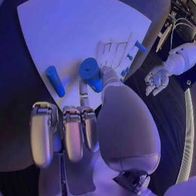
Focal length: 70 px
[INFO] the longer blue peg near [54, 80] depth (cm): 8.4
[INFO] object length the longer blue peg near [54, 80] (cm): 4.3
